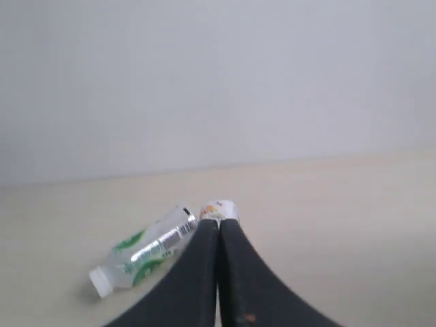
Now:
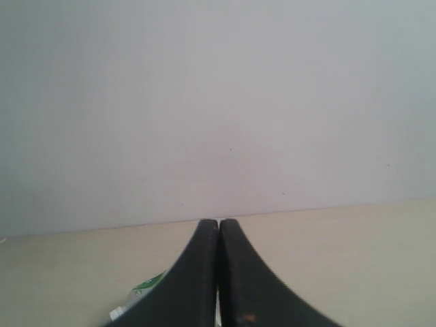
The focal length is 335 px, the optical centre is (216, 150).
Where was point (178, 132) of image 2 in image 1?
[154, 77]
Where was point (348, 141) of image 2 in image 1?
[336, 88]
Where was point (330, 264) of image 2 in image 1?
[311, 215]
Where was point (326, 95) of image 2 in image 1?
[316, 36]
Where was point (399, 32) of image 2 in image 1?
out of view
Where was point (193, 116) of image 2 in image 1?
[171, 58]
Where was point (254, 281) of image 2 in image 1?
on the gripper
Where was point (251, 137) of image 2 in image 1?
[234, 83]
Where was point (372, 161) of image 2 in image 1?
[359, 109]
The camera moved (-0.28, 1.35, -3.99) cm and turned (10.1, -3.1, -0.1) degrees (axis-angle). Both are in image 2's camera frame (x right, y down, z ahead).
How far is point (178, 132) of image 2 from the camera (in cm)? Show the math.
Same point in image 1: (154, 77)
Lens distortion: small
Without the rotation = (154, 77) rotated by (-10.1, 3.1, 0.1) degrees = (174, 137)
Disparity in y = 137 − 132 = 5 px, too small to triangulate
Estimated depth ≈ 74.1 cm
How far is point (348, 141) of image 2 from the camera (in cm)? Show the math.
Same point in image 1: (336, 88)
Lens distortion: small
Without the rotation = (336, 88) rotated by (-10.1, 3.1, 0.1) degrees = (355, 147)
Disparity in x = 355 − 348 = 7 px, too small to triangulate
Estimated depth ≈ 66.2 cm
